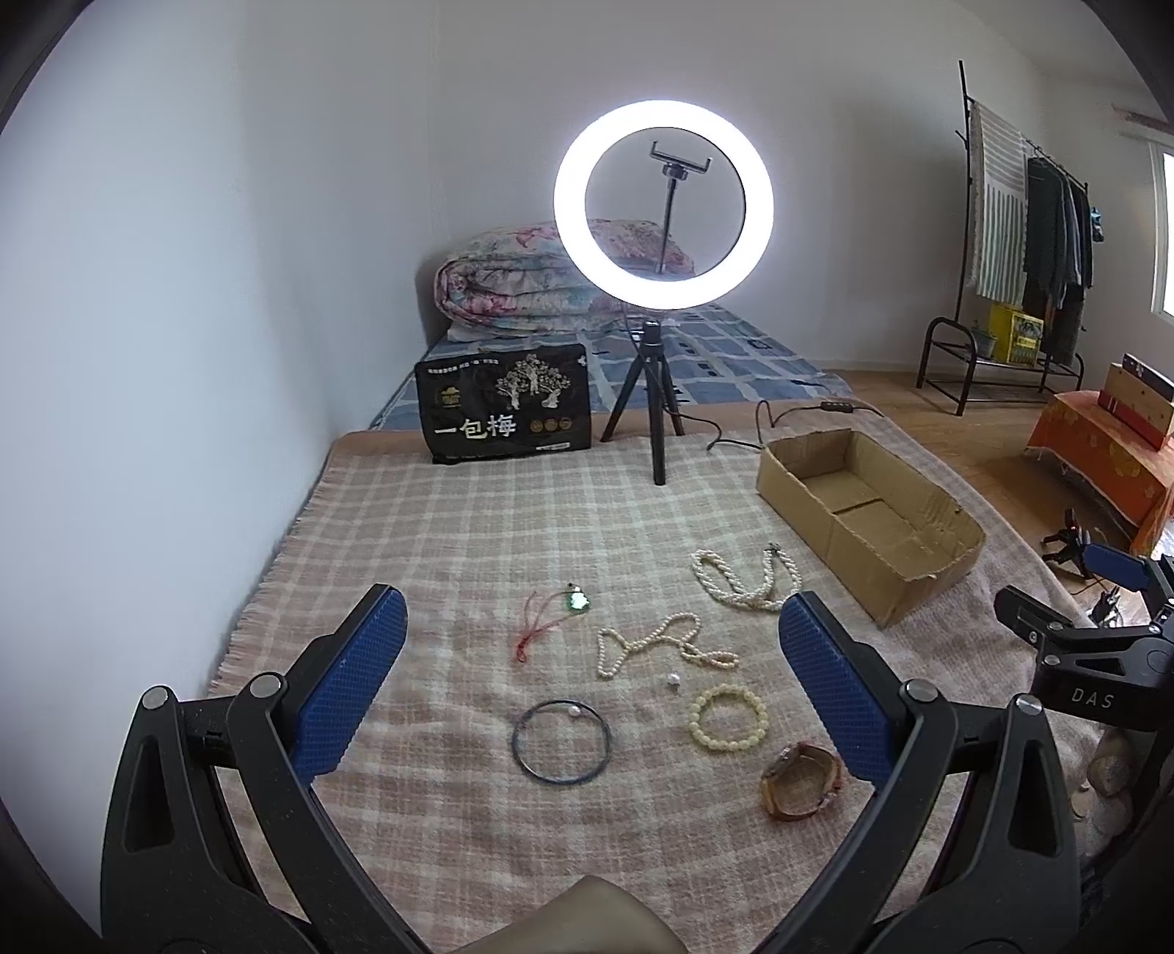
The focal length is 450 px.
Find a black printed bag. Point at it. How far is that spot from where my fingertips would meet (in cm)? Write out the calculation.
Where the fingertips would meet: at (587, 581), depth ≈ 13.1 cm
Black printed bag: at (507, 412), depth ≈ 60.4 cm
Ahead = object depth - fingertip depth = 60.4 - 13.1 = 47.3 cm
Right of the fingertips ≈ -10.9 cm
Down from the fingertips ≈ -10.4 cm
Straight-line distance = sqrt(ahead^2 + right^2 + down^2) = sqrt(47.3^2 + (-10.9)^2 + (-10.4)^2) = 49.6 cm
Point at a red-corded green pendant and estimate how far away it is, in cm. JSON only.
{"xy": [555, 617], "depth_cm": 38.3}
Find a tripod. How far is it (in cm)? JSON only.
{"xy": [653, 348], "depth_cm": 55.6}
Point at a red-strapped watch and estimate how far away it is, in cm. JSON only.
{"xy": [802, 778], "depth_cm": 23.3}
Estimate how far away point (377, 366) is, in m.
0.855
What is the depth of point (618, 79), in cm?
122.2
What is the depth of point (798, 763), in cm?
24.4
